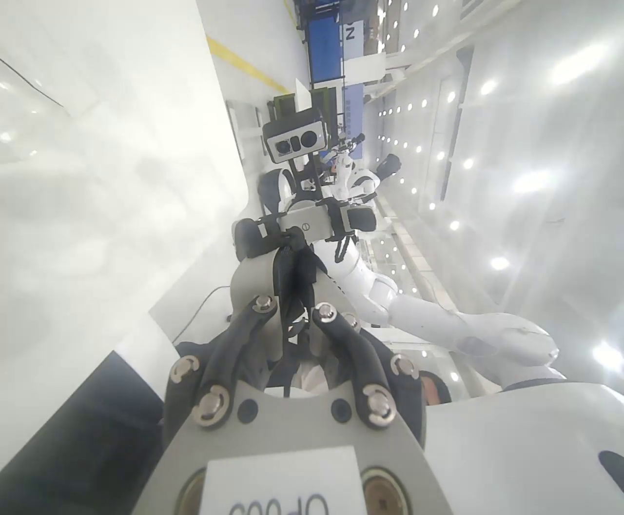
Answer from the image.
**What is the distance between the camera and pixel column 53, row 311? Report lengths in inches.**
It's about 7.5 in away.

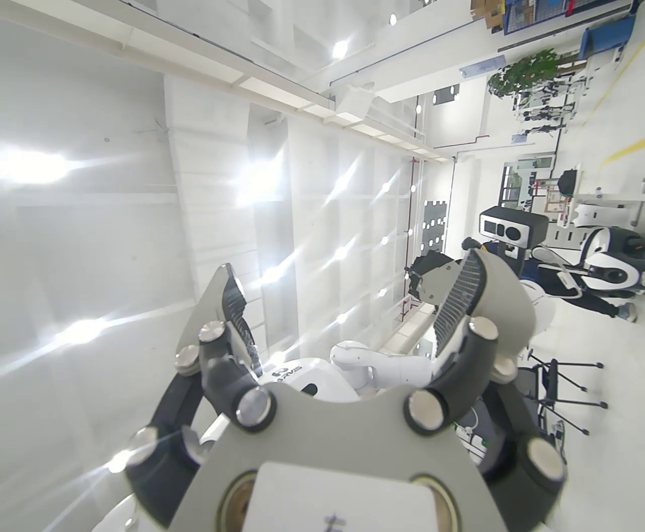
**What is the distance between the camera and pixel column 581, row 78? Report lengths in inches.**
It's about 149.5 in away.

